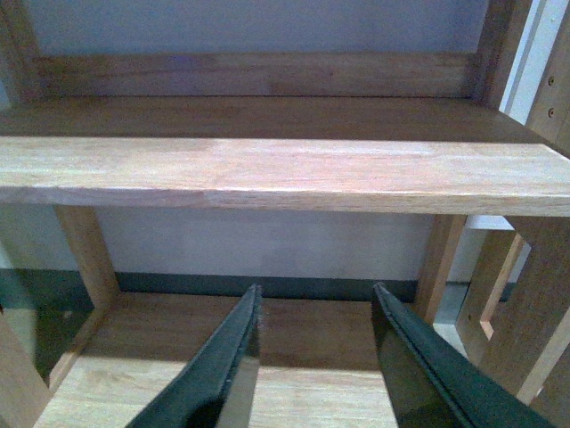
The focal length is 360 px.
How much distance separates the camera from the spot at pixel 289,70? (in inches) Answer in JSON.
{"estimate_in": 19.0}
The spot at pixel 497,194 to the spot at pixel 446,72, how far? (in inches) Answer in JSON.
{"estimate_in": 11.6}
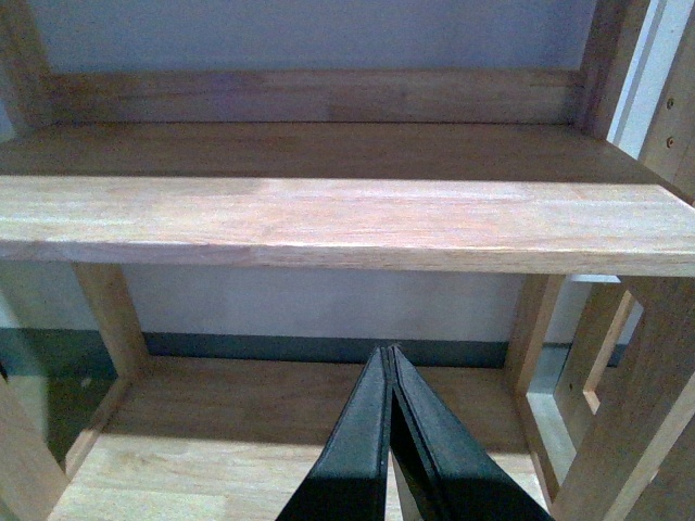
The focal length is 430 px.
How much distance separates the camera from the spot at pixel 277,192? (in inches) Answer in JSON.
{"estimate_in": 13.6}
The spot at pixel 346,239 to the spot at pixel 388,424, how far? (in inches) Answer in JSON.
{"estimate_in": 8.1}
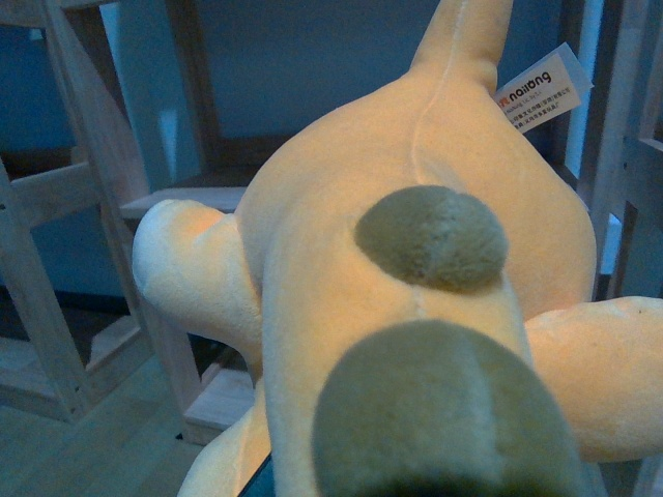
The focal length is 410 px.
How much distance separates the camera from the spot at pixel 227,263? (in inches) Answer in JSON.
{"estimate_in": 4.9}
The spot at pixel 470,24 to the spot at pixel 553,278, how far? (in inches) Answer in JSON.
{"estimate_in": 3.6}
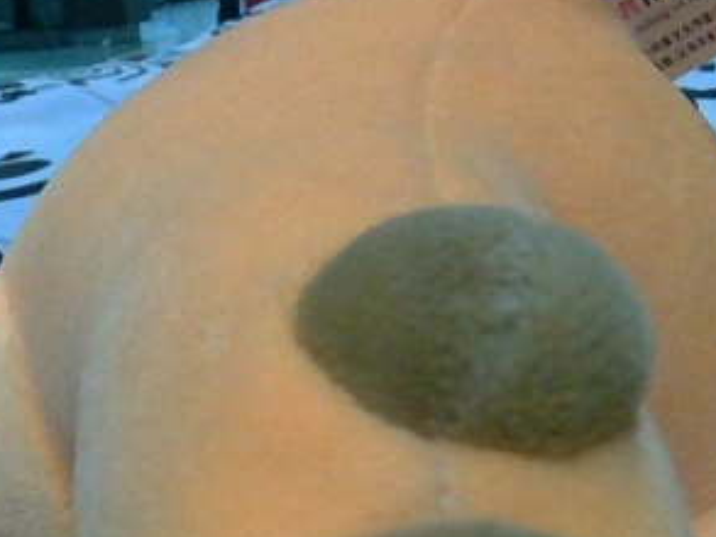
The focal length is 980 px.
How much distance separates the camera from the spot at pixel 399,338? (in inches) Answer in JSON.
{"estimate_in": 2.5}
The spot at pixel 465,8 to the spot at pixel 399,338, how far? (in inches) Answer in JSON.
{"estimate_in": 3.0}
